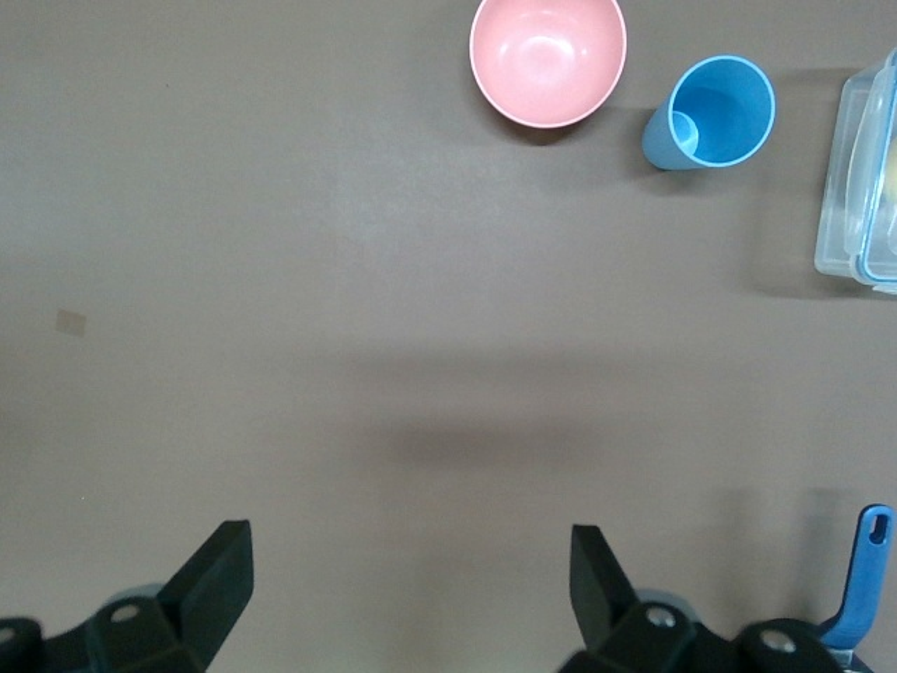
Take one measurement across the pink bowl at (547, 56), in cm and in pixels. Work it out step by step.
Real span ≈ 13.1 cm
Edges: (471, 63), (622, 63)
Span in the image = 622 − 471 = 151 px
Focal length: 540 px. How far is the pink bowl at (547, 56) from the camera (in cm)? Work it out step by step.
Distance from the camera = focal length × real span ÷ span in the image = 540 × 13.1 ÷ 151 = 46.8 cm
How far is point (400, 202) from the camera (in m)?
0.535
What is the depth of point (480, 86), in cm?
47.4
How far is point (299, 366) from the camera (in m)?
0.562
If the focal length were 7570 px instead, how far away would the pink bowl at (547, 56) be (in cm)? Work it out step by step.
Distance from the camera = focal length × real span ÷ span in the image = 7570 × 13.1 ÷ 151 = 656.7 cm
